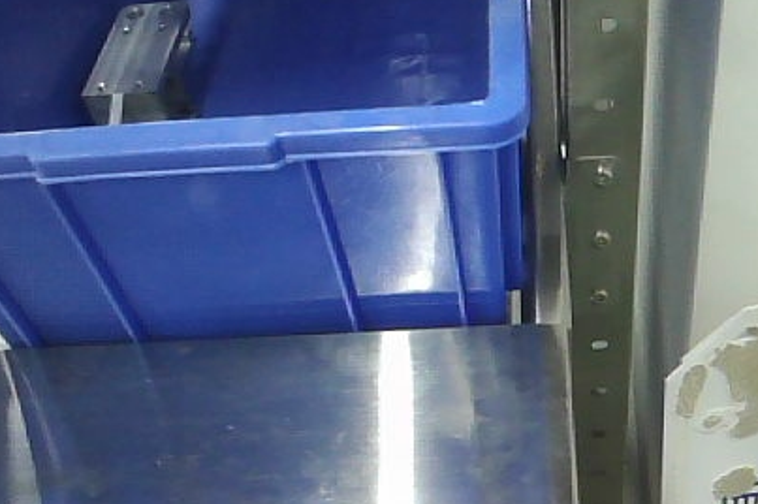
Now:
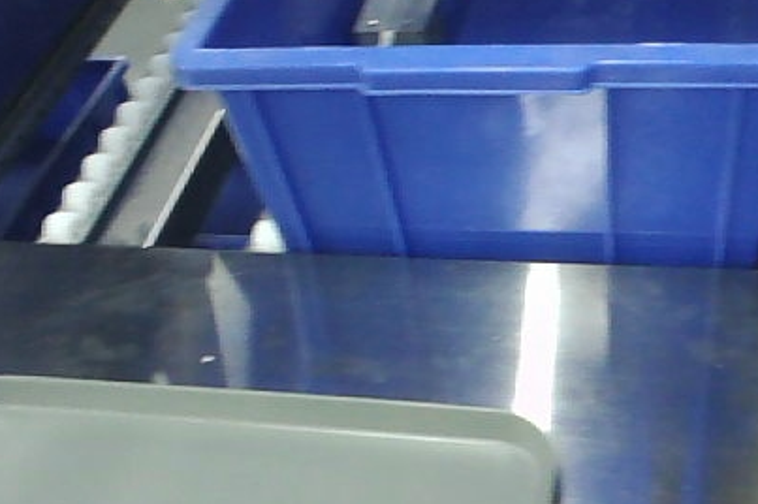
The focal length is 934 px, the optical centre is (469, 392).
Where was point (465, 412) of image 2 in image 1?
out of view
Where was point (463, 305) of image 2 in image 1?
[196, 393]
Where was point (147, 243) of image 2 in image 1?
out of view
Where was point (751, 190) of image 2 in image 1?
[480, 248]
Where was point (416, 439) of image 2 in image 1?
out of view
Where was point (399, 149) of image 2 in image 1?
[101, 234]
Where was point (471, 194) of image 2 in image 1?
[192, 273]
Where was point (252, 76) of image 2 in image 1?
out of view
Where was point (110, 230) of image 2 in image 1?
out of view
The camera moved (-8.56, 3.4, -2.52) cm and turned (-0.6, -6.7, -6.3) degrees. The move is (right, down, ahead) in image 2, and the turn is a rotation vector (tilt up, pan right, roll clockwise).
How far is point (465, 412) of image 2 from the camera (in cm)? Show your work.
Match in image 1: out of view, so can't triangulate
Depth by eye: about 47.0 cm
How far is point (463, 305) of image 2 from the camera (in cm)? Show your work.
Match in image 1: (196, 393)
Lens distortion: small
Corrected for the turn = (196, 393) rotated by (0.6, 6.7, 6.3) degrees = (313, 360)
Disparity in x = 313 - 463 = -150 px
Pixels from centre = 313 - 469 = -156 px
Depth = (focal length * move right - pixels from centre * move ahead) / disparity = (934 * (-8.56) - (-156) * (-2.52)) / (-150) = (-7995.04 - 393.12) / (-150) = -8388.16 / (-150) = 55.9 cm
